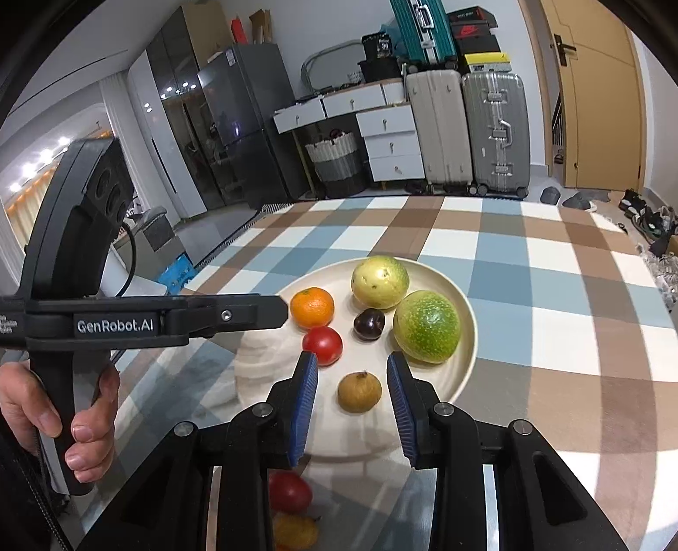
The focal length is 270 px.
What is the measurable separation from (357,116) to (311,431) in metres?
1.706

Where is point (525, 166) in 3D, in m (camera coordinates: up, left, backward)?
(0.639, -1.035, -1.147)

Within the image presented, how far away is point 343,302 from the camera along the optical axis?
27.0cm

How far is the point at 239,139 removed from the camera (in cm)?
190.3

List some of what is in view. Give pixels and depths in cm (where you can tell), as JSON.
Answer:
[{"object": "cream plate", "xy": [463, 297], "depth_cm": 19.6}, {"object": "small brown fruit", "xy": [360, 391], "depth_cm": 15.8}, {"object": "yellow fruit", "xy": [296, 531]}]

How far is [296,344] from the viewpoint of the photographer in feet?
0.793

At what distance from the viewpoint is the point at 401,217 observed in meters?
0.402

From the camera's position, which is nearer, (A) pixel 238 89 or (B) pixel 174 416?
(B) pixel 174 416

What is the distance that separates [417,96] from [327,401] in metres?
1.580

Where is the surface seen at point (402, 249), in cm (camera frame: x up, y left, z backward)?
(3.4, -7.9, -32.9)

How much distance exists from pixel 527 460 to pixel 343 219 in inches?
16.97

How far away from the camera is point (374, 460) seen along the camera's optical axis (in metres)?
0.142

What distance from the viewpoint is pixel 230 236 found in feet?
6.510

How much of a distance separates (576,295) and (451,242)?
16.8cm

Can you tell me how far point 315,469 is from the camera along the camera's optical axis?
0.146m

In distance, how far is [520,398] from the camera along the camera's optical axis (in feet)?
0.461

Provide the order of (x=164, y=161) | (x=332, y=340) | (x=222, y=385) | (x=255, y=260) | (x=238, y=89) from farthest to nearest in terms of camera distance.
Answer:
(x=164, y=161) → (x=238, y=89) → (x=255, y=260) → (x=222, y=385) → (x=332, y=340)

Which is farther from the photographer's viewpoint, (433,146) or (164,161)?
(164,161)
